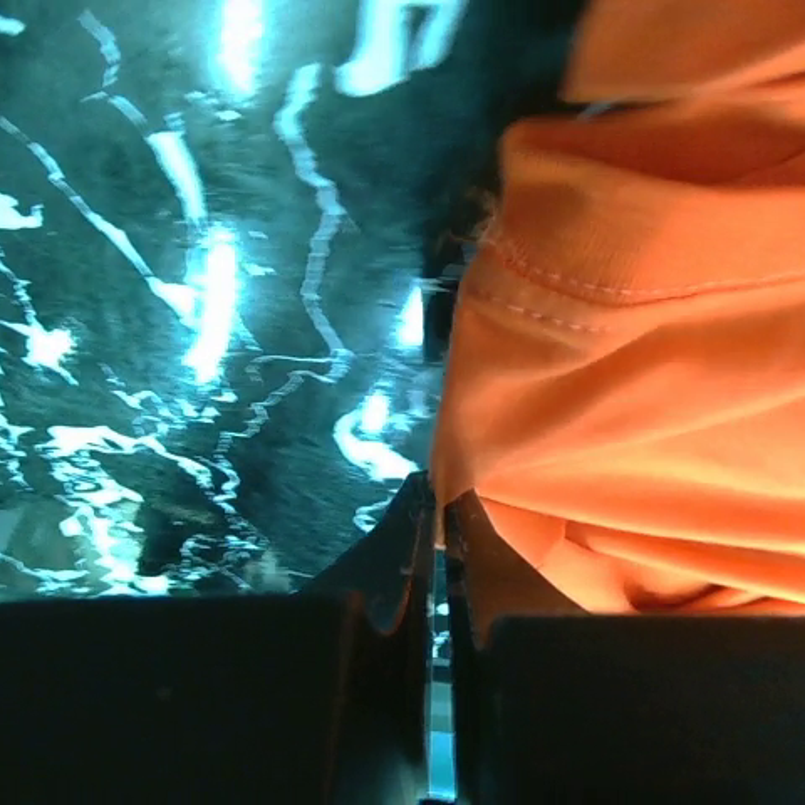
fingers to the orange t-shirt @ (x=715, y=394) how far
~6.3 centimetres.
